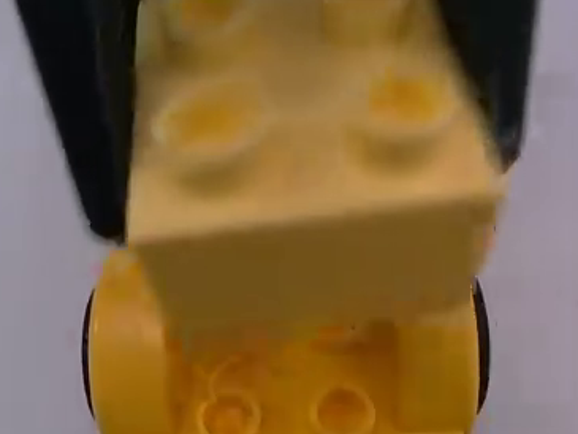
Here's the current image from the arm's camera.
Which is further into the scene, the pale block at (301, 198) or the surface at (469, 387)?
surface at (469, 387)
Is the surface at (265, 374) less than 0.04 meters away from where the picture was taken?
nope
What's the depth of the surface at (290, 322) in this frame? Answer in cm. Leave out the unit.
6.7
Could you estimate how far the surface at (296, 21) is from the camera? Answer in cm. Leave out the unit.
6.8
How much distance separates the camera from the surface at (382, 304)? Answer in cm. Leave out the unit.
6.6
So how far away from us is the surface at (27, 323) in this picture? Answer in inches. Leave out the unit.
5.0
